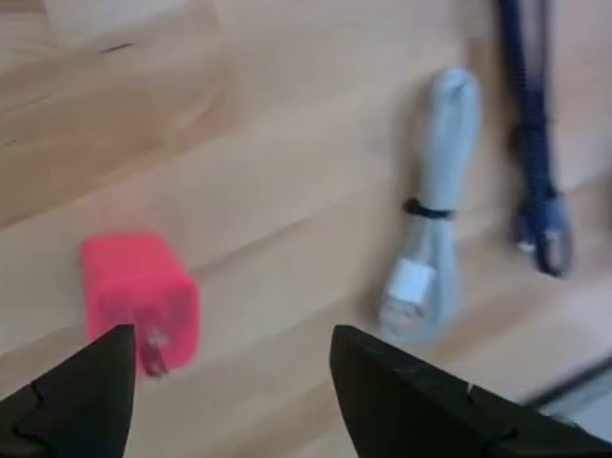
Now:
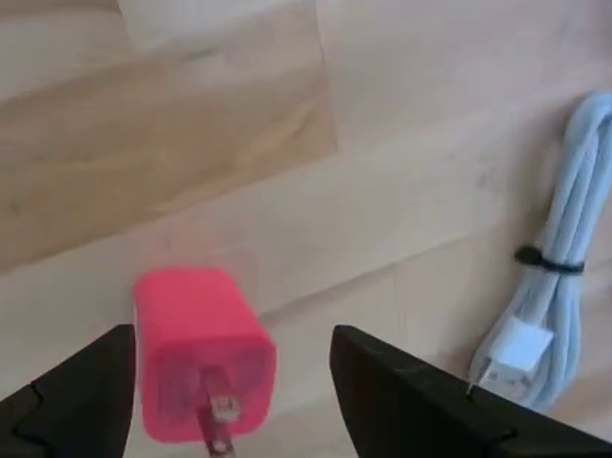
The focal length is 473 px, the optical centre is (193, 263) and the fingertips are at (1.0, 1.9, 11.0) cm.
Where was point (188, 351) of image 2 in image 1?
[124, 295]
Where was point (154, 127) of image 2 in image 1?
[85, 111]
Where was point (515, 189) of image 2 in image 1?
[392, 152]
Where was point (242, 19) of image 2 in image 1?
[153, 17]
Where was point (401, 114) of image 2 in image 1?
[295, 93]
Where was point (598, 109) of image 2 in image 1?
[450, 82]
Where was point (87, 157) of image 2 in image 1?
[29, 140]
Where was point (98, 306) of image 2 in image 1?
[49, 270]
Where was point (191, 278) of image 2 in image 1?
[127, 239]
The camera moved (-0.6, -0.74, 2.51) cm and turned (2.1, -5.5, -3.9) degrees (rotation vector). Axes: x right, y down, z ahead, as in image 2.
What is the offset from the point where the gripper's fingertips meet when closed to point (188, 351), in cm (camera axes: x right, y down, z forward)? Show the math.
In image 1: (124, 295)
Lens distortion: small
Without the rotation = (124, 295) rotated by (-2.1, 5.5, 3.9) degrees = (167, 309)
Parallax in y = 309 - 351 = -42 px
Pixels from centre = 309 - 263 = 46 px
Depth = (focal length · move down - pixels from centre · move ahead) / parallax = (473 · (-0.74) - 46 · 2.51) / (-42) = (-350.02 - 115.46) / (-42) = -465.48 / (-42) = 11.1 cm
Right of the camera = (x - centre x) · depth / focal length = (188 - 193) · 11.1 / 473 = -0.1 cm
Down from the camera = (y - centre y) · depth / focal length = (351 - 263) · 11.1 / 473 = 2.1 cm
From the fingertips = (right, down, depth) - fingertips = (-0.1, 2.1, 11.1) - (1.0, 1.9, 11.0) = (-1.1, 0.2, 0.1) cm
Between the fingers? yes
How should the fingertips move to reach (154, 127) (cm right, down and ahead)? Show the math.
In image 1: (85, 111)
Lens distortion: small
Without the rotation = (85, 111) rotated by (-2.1, 5.5, 3.9) degrees = (142, 127)
Parallax in x = 142 - 154 = -12 px
Pixels from centre = 142 - 193 = -51 px
Depth = (focal length · move right - pixels from centre · move ahead) / parallax = (473 · (-0.6) - (-51) · 2.51) / (-12) = (-283.8 - (-128.01)) / (-12) = -155.79 / (-12) = 13.0 cm
Right of the camera = (x - centre x) · depth / focal length = (154 - 193) · 13.0 / 473 = -1.1 cm
Down from the camera = (y - centre y) · depth / focal length = (127 - 263) · 13.0 / 473 = -3.7 cm
From the fingertips = (right, down, depth) - fingertips = (-1.1, -3.7, 13.0) - (1.0, 1.9, 11.0) = (-2.1, -5.6, 2.0) cm
Between the fingers? no
